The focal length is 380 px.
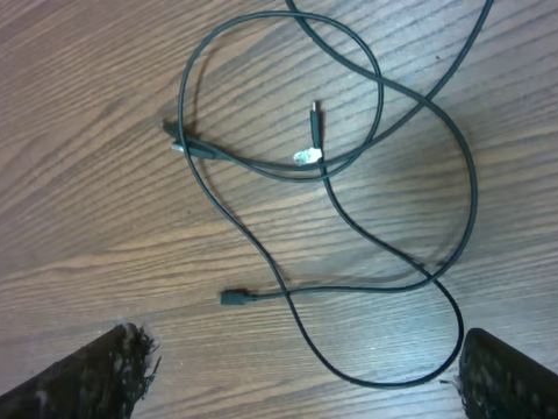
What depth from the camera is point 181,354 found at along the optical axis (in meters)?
0.385

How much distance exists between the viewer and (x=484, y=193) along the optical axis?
0.248m

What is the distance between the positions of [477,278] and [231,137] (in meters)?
0.214

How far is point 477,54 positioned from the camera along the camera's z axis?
22.7 cm

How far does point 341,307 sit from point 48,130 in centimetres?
30.9

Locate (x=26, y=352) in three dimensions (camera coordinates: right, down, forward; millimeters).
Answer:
(-297, 168, 468)

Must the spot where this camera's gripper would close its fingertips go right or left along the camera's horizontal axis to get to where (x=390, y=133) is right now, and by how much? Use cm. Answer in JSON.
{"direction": "right", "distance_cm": 7.0}

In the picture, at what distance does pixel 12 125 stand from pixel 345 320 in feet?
1.174

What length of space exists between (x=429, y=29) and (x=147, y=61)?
21.4 cm

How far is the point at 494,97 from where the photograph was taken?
0.230 metres

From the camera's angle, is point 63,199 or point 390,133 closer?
point 390,133

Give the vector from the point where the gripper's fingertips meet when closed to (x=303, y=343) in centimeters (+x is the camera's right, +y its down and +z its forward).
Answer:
(1.5, 8.4, 23.7)

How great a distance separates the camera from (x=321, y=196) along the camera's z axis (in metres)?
0.289

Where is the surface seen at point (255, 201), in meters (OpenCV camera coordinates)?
(-0.019, -0.006, 0.310)

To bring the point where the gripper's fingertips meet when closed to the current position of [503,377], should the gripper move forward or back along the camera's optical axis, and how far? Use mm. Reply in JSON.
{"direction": "back", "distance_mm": 22}

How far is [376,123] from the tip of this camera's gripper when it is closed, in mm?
199

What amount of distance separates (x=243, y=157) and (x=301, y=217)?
0.215 feet

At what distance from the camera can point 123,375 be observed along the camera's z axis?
8.9 cm

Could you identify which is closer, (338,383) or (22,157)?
(338,383)

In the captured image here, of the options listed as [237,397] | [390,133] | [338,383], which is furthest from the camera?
[237,397]

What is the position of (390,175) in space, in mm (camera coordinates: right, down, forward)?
(80, -25, 266)

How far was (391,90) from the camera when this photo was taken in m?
0.251

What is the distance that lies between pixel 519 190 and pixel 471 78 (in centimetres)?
8.1

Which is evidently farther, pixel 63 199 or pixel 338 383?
pixel 63 199

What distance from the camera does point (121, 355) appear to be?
0.088 metres

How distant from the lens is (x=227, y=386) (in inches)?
14.84

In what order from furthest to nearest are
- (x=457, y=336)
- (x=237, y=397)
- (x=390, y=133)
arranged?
(x=237, y=397)
(x=457, y=336)
(x=390, y=133)
